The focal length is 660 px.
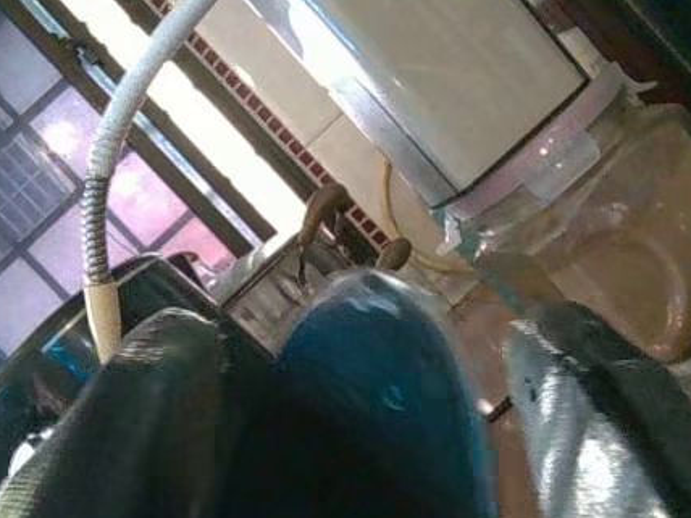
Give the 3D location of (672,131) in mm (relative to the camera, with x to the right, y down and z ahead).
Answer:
(170, -66, 347)

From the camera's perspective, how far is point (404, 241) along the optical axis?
605mm

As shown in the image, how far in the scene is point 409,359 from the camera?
8.5 cm

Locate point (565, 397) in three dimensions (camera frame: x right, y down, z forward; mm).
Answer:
(26, 16, 76)

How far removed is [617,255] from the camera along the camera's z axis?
1.125ft

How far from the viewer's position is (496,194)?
0.365 metres

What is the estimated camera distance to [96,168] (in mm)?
331

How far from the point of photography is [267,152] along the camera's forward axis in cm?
100.6

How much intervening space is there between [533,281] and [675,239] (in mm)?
75

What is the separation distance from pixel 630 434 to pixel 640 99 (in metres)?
0.343

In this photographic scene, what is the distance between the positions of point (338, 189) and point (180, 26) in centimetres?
29.7

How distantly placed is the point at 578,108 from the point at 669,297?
0.358ft

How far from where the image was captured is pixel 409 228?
857mm

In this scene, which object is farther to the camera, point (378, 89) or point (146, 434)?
point (378, 89)

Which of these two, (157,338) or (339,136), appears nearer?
(157,338)

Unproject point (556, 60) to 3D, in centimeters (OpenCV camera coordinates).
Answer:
(11.5, -10.9, 36.7)

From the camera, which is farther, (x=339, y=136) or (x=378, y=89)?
(x=339, y=136)

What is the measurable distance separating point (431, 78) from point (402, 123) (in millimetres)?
30

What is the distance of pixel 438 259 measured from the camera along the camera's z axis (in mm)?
793

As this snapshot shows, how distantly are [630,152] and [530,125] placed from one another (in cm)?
5.3

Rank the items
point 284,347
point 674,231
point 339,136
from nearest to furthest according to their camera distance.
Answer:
point 284,347 → point 674,231 → point 339,136

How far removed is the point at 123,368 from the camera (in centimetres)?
7.2

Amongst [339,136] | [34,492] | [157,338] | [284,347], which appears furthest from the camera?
[339,136]
